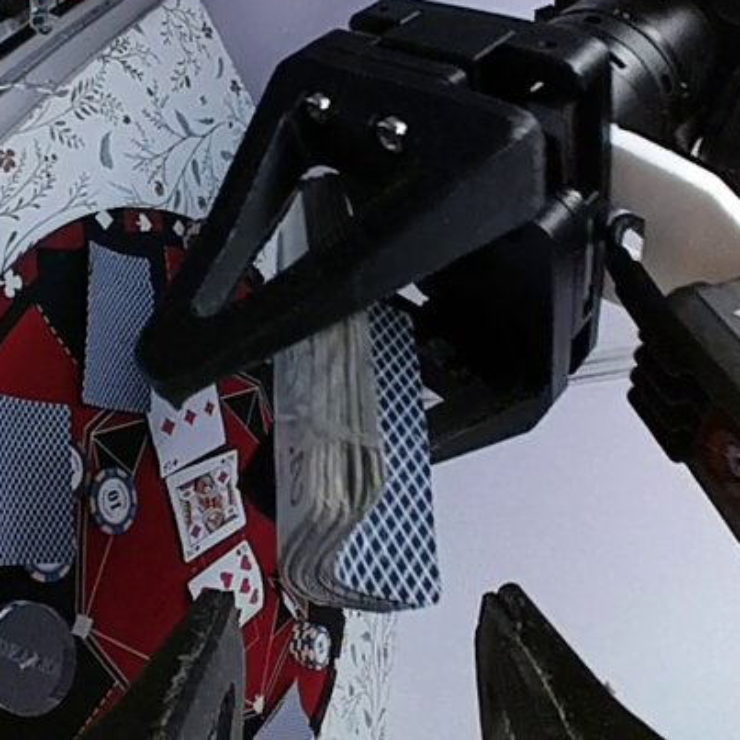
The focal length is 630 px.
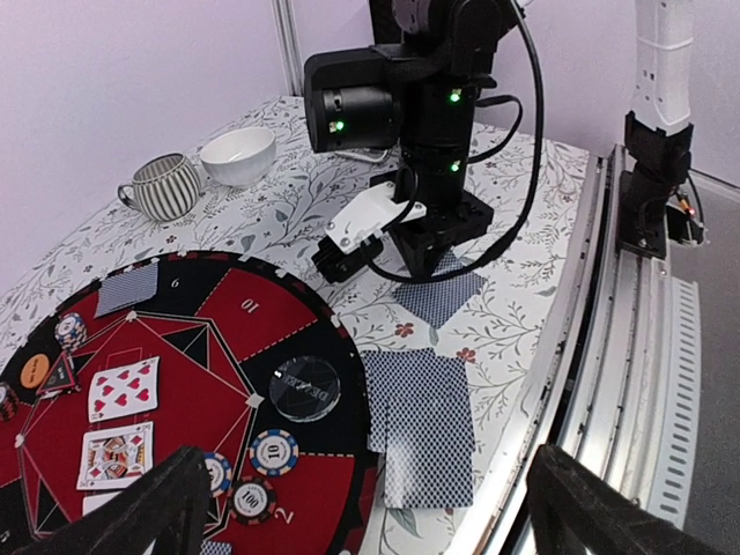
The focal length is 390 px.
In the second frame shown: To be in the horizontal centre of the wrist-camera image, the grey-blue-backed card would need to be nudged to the right.
